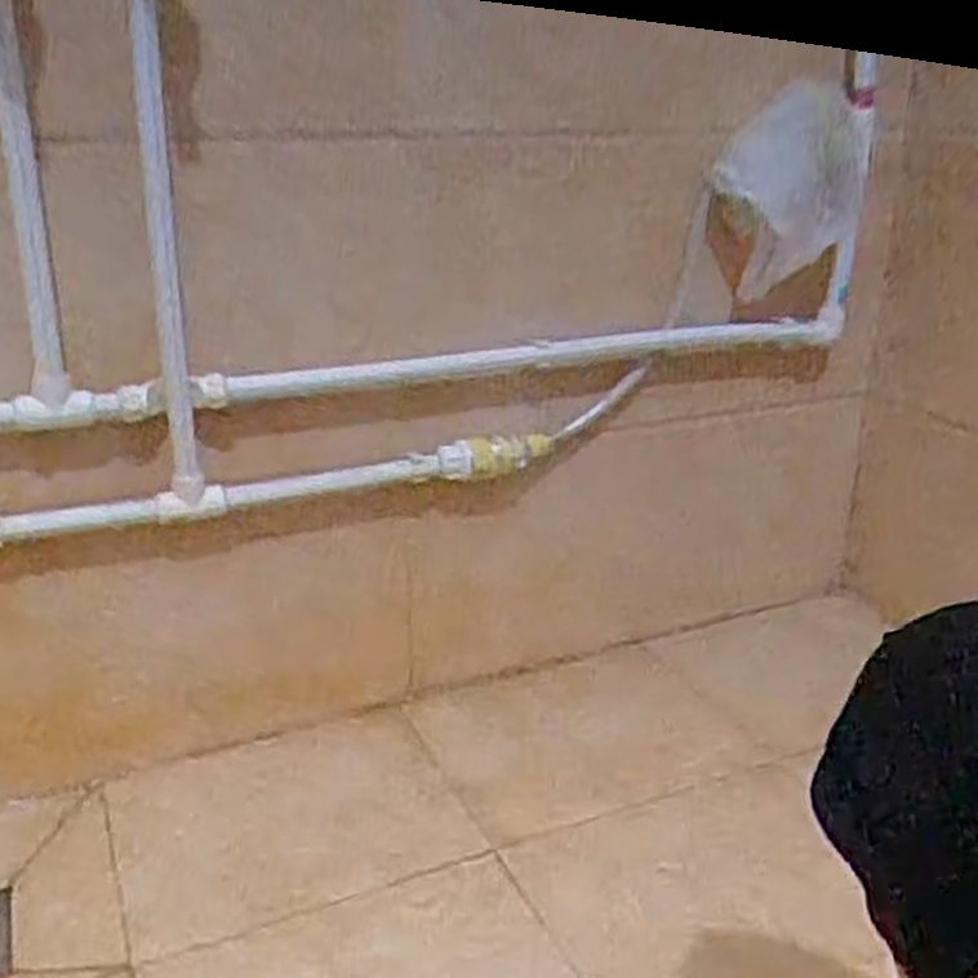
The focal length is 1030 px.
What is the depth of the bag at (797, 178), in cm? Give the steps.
Edges: (787, 84), (787, 279)
True size ≈ 19.1 cm
Size in the image = 279 - 84 = 195 px
Depth = focal length · true size / size in the image = 1030 · 19.1 / 195 = 100.9 cm
